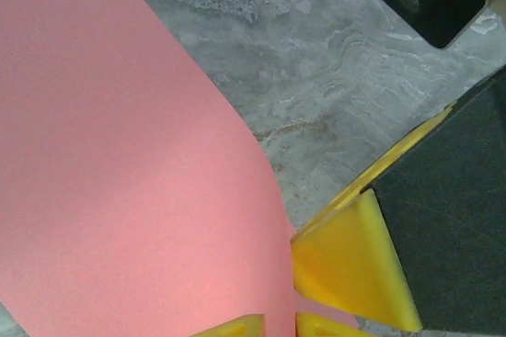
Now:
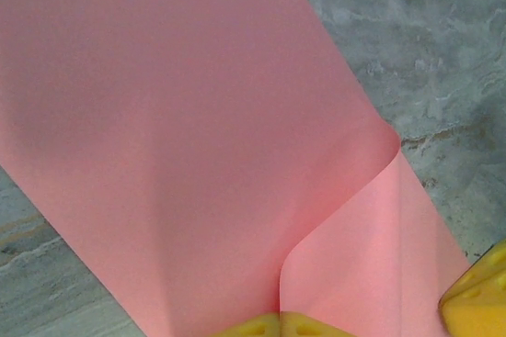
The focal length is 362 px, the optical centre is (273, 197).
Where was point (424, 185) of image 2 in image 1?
[272, 169]
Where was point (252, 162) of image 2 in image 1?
[108, 155]
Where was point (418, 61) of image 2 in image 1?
[261, 72]
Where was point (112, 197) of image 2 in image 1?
out of view
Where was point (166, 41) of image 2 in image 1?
[26, 62]
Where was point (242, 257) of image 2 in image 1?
[100, 229]
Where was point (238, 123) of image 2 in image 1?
[95, 124]
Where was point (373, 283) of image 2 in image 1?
[222, 247]
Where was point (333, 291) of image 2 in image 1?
[186, 255]
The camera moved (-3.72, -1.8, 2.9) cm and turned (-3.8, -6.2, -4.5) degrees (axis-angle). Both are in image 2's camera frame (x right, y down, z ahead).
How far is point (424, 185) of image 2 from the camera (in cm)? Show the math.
Same point in image 1: (272, 169)
Lens distortion: small
Without the rotation = (272, 169) rotated by (3.8, 6.2, 4.5) degrees = (315, 146)
Disparity in x = 315 - 424 = -109 px
Pixels from centre = 315 - 273 = 42 px
Depth = (focal length × move right - pixels from centre × move ahead) / disparity = (362 × (-3.72) - 42 × 2.9) / (-109) = (-1346.64 - 121.8) / (-109) = -1468.44 / (-109) = 13.5 cm
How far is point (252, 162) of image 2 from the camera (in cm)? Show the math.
Same point in image 1: (108, 155)
Lens distortion: small
Without the rotation = (108, 155) rotated by (3.8, 6.2, 4.5) degrees = (156, 122)
Disparity in x = 156 - 252 = -96 px
Pixels from centre = 156 - 273 = -117 px
Depth = (focal length × move right - pixels from centre × move ahead) / disparity = (362 × (-3.72) - (-117) × 2.9) / (-96) = (-1346.64 - (-339.3)) / (-96) = -1007.34 / (-96) = 10.5 cm
